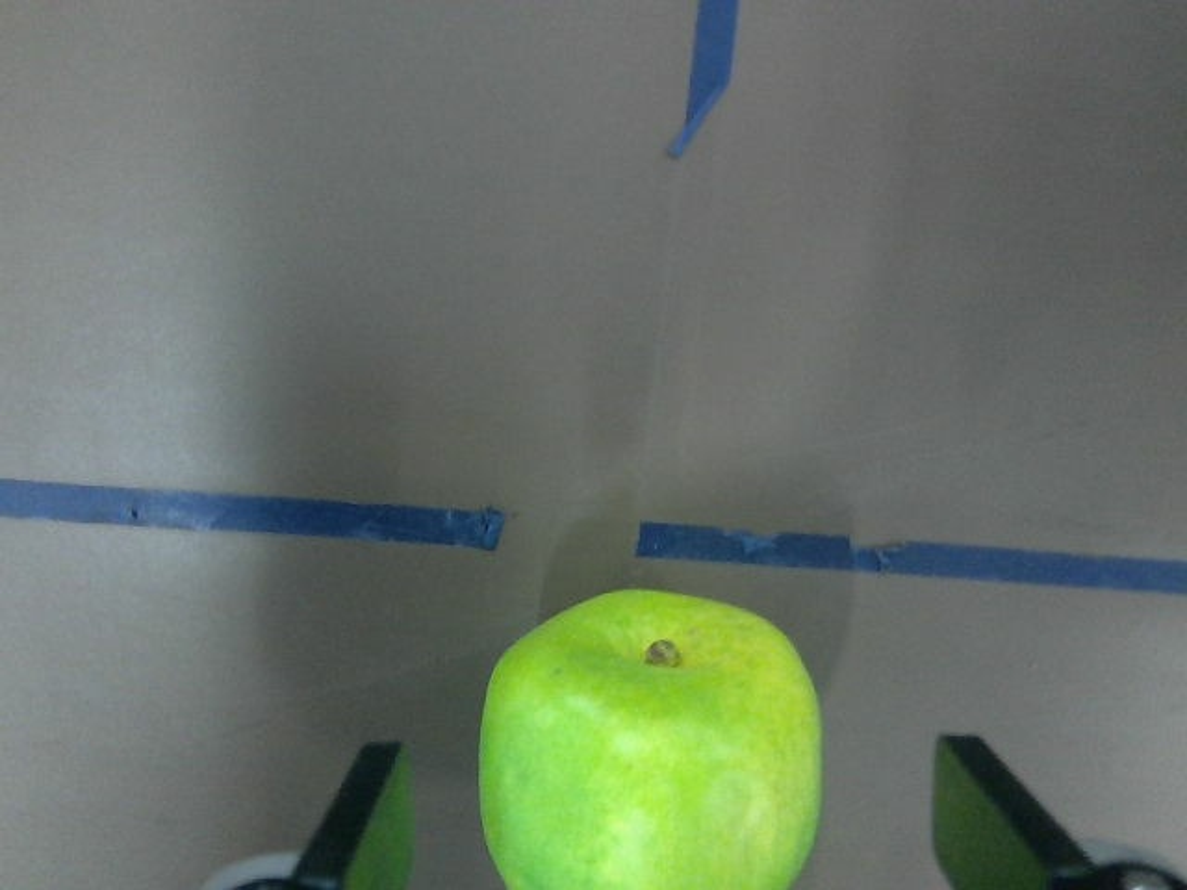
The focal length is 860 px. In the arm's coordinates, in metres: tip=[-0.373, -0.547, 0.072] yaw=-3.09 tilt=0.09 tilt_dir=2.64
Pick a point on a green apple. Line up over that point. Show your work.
Green apple: at (650, 751)
Going straight down, the gripper lands at: (656, 727)
Error right in the picture ≈ -0.002 m
Error up in the picture ≈ -0.004 m
Picture right, in the arm's axes = (cos(yaw), sin(yaw)) = (cos(-3.09), sin(-3.09)) = (-0.999, -0.052)
Picture up, in the arm's axes = (-sin(yaw), cos(yaw)) = (0.052, -0.999)
Move = error right · picture right + error up · picture up = -0.002 · (-0.999, -0.052) + (-0.004) · (0.052, -0.999) = (0.002, 0.004) m
Target = tip + move = (-0.373, -0.547) + (0.002, 0.004) = (-0.371, -0.543) m
Distance to move = √(0.002² + 0.004²) = 0.004 m
Lined up before moving (within 0.02 m)? 0.004 < 0.02, so yes
